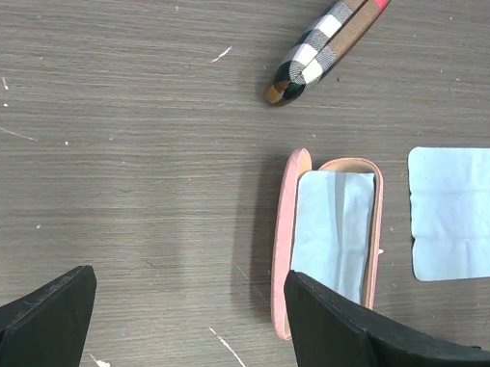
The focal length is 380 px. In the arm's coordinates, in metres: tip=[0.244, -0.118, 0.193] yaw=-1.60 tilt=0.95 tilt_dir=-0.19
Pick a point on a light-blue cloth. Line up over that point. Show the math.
Light-blue cloth: at (456, 182)
Going straight down, the gripper lands at: (146, 263)
Gap right in the picture ≈ 0.319 m
Gap up in the picture ≈ 0.083 m
Picture right, in the arm's axes = (cos(yaw), sin(yaw)) = (cos(-1.60), sin(-1.60)) = (-0.029, -1.000)
Picture up, in the arm's axes = (-sin(yaw), cos(yaw)) = (1.000, -0.029)
Move = gap right × picture right + gap up × picture up = 0.319 × (-0.029, -1.000) + 0.083 × (1.000, -0.029) = (0.074, -0.321) m
New position = tip + move = (0.244, -0.118) + (0.074, -0.321) = (0.318, -0.439) m
Length of the move = √(0.074² + (-0.321)²) = 0.329 m
Lined up before moving (within 0.02 m)? 0.329 ≥ 0.02, so no
